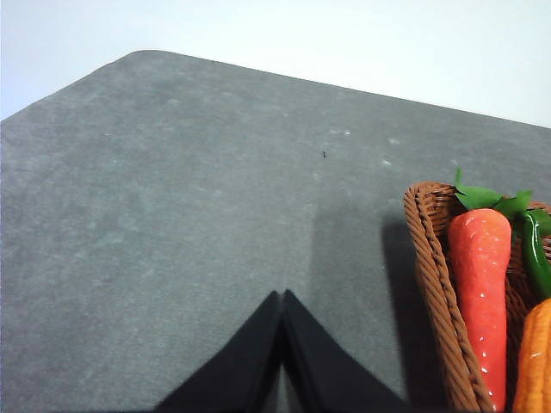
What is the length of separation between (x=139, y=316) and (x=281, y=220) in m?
0.151

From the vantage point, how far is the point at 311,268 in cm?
31.4

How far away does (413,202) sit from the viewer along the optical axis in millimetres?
296

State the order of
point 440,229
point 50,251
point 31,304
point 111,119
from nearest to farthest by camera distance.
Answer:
point 31,304, point 50,251, point 440,229, point 111,119

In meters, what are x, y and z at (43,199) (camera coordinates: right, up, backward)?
(-0.202, 0.006, -0.327)

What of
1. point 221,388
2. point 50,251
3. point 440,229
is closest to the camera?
point 221,388

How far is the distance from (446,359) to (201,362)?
0.445 ft

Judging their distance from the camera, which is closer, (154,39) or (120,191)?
(120,191)

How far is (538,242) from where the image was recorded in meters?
0.298

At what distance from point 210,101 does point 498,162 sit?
41.5cm

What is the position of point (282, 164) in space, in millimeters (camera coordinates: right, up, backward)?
(-4, 47, -446)

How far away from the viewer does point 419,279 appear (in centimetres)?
25.8

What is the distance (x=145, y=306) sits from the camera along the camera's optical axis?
0.845 ft

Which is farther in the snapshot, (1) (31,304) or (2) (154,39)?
(2) (154,39)

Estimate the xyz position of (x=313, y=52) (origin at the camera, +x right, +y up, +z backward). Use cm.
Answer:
(4.8, 27.3, -69.5)

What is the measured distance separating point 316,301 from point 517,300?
0.519ft

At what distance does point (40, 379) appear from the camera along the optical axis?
208mm

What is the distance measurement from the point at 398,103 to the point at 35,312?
63.2 centimetres

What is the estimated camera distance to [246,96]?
1.984 ft

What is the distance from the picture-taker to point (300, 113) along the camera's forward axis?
58.6 cm

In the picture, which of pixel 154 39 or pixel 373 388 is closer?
pixel 373 388

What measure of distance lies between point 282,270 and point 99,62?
25.80 inches

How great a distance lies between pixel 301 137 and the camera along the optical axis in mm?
514
